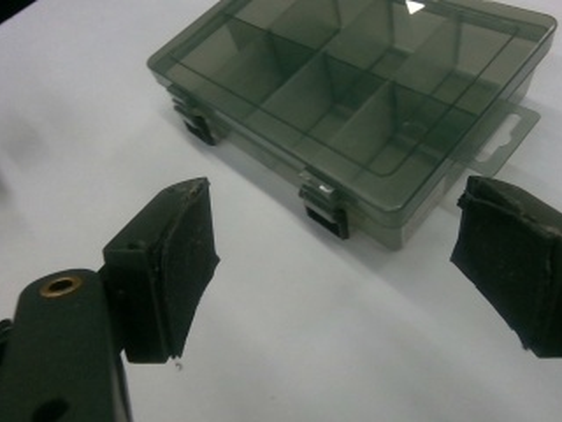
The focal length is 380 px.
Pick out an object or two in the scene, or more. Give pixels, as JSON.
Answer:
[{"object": "box", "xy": [359, 97]}]

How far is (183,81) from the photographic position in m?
0.242

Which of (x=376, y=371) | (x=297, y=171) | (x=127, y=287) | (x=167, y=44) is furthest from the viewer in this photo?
(x=167, y=44)

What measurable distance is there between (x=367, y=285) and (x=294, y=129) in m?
0.085

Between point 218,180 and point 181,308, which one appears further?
point 218,180

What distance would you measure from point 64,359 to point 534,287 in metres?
0.084

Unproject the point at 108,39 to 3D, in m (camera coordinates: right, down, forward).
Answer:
(-0.168, -0.167, 0.384)

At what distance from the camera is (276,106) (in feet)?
0.698

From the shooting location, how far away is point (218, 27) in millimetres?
271

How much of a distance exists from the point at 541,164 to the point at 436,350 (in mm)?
112

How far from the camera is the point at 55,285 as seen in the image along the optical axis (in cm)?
7.3

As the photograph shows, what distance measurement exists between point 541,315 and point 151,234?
7.9cm

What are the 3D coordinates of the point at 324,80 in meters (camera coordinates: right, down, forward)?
(0.026, -0.079, 0.229)

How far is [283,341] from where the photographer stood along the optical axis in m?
0.183

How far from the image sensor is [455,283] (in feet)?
0.563

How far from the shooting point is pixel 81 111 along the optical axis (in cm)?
33.3

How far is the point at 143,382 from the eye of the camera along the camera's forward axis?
0.194 m

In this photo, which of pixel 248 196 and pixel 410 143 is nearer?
pixel 410 143
